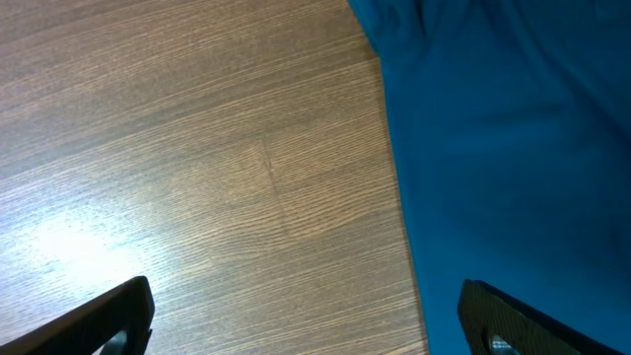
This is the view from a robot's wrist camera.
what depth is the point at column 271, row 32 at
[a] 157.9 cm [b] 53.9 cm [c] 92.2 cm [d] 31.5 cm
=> d
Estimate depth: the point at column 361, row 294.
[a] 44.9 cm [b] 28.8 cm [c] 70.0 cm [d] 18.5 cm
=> b
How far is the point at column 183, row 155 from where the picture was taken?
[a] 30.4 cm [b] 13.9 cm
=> a
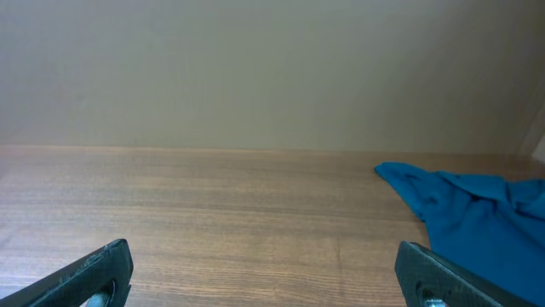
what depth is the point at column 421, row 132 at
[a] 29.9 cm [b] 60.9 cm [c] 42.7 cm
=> b
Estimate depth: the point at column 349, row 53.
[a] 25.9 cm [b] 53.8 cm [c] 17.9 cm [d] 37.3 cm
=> b
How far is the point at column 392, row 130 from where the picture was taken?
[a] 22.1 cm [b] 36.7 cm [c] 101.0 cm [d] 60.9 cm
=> d
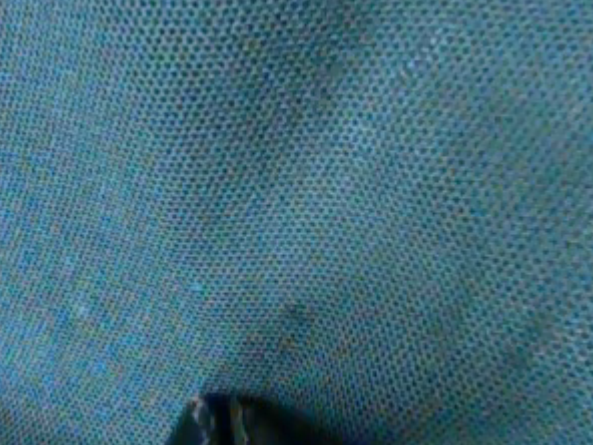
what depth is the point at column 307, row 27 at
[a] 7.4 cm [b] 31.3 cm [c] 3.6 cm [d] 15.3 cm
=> a
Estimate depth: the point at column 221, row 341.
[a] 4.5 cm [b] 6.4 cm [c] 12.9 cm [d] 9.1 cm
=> d
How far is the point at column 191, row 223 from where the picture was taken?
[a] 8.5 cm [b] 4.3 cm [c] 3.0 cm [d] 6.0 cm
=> a
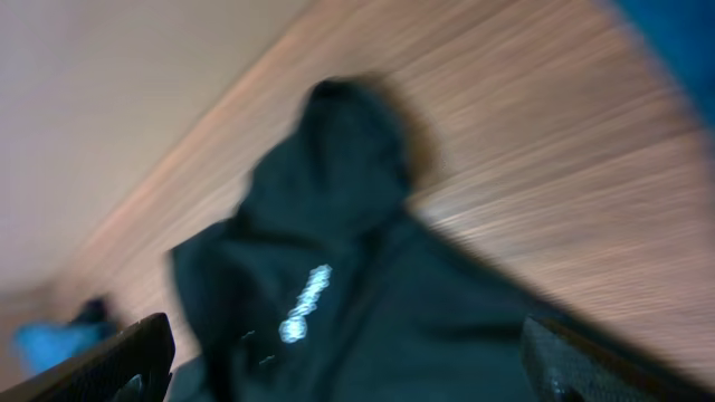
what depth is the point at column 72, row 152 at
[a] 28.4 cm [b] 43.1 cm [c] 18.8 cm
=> b
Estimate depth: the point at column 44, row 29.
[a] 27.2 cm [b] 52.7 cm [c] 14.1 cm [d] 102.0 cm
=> a
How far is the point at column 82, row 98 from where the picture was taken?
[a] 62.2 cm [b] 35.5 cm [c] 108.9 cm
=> b
